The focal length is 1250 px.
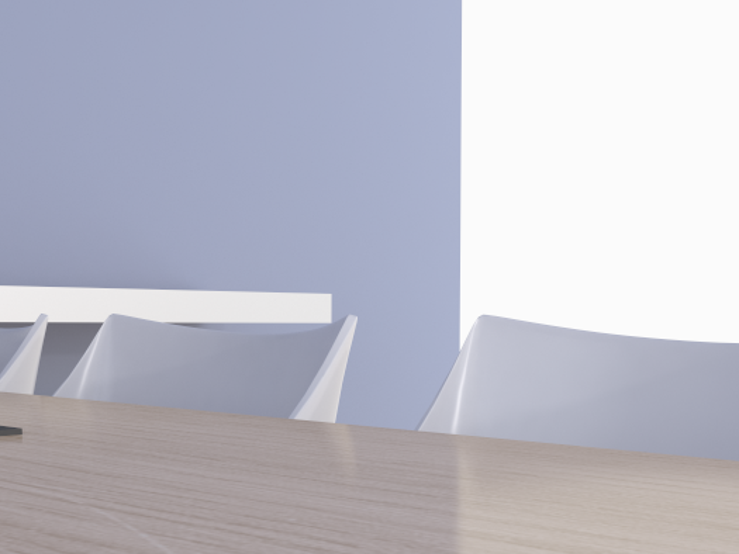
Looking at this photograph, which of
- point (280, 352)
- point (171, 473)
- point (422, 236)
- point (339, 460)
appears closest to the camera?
point (171, 473)

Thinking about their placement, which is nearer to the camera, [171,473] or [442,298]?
[171,473]

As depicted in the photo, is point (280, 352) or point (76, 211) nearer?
point (280, 352)

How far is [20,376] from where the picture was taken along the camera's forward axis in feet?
5.21

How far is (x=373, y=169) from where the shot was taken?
3.36m

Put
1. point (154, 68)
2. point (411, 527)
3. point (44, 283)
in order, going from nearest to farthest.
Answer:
point (411, 527) → point (44, 283) → point (154, 68)

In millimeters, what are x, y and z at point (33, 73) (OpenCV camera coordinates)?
(-705, -426, 2703)

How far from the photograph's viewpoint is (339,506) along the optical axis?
462 mm

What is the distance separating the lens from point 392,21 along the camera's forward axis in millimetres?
3417

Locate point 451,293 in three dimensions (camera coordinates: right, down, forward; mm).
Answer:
(233, 47, 3553)

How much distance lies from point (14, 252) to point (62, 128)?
11.5 inches

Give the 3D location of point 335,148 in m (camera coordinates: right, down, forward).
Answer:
(-0.09, -0.33, 3.27)

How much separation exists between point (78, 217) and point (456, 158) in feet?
4.00

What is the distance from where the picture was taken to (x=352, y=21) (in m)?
3.32

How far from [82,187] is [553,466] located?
2316 millimetres

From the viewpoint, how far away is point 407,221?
3.44 metres

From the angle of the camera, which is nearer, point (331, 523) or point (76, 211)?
point (331, 523)

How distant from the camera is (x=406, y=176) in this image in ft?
11.3

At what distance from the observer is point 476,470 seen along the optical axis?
573 millimetres

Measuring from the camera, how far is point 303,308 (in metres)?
2.59

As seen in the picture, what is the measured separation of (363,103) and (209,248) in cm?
64

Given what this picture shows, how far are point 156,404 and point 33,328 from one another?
0.83 feet

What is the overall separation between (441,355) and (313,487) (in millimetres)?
3016
